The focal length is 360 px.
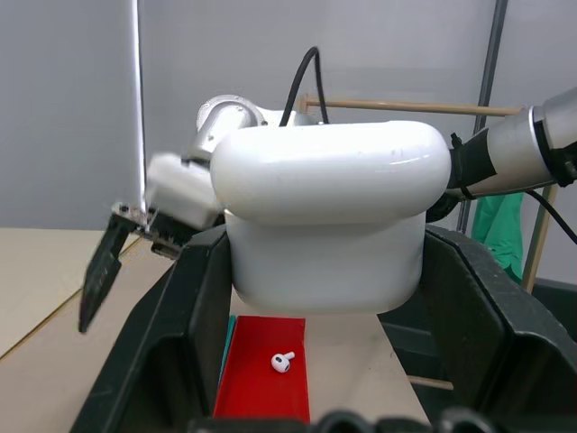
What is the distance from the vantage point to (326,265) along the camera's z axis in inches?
3.54

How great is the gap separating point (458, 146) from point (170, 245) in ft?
0.97

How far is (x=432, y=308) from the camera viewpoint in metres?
0.09

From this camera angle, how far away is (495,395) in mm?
65

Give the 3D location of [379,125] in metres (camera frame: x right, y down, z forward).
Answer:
(0.020, -0.020, 0.078)

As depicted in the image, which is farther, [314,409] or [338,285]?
[314,409]

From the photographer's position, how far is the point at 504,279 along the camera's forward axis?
68mm

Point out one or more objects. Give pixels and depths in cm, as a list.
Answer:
- case (326, 216): 7.9 cm

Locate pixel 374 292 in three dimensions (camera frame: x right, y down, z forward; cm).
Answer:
(2.2, 1.9, 9.1)

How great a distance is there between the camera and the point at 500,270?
0.07m

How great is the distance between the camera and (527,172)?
304 mm

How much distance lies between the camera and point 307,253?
8.9 cm

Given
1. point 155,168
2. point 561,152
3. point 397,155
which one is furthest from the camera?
point 561,152

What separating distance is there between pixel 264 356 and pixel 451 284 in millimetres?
287

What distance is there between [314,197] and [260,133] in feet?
0.06

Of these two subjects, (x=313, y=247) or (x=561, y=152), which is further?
(x=561, y=152)

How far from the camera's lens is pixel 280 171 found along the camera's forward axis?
2.89 inches

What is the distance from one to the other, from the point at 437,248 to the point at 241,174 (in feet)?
0.16
